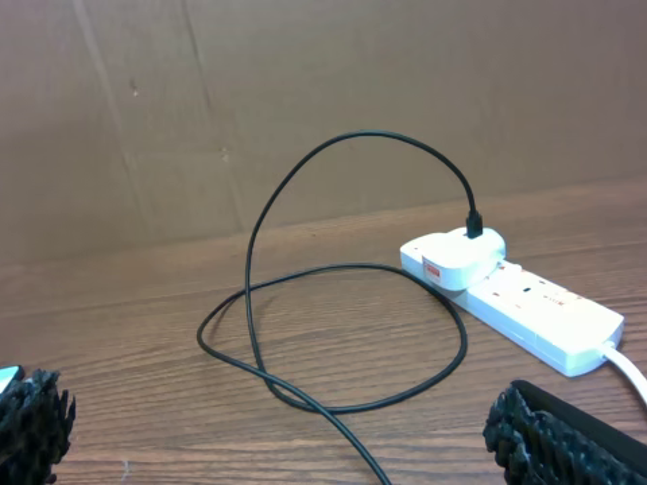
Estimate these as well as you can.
Estimate how far the socket at 531,306 sits to the left or right of the gripper tips. Report lengths in inches. Use signs: + is right.
+7.5

How far does the hand need to go straight ahead to be even with the socket at 531,306 (inches)?
8.7

